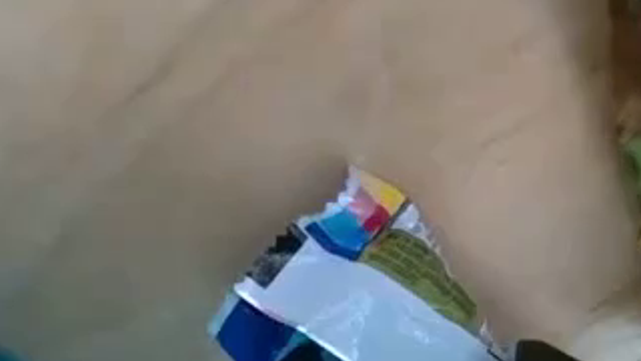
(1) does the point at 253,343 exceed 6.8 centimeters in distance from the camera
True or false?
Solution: True.
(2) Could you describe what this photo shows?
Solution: A shiny, crinkled packet or wrapper with blue, white, green and other colourful patches sits at the bottom of the view against a plain beige surface. The picture is a bit blurry, with a dark shape at the bottom edge and some brown and green at the right edge.
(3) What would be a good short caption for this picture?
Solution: Colourful crinkled wrapper against beige
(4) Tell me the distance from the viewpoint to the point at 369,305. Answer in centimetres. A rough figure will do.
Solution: 10
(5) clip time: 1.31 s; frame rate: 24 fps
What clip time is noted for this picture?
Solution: The clip time is 1.31 s.
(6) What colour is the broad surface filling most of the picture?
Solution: It is a pale beige or tan.
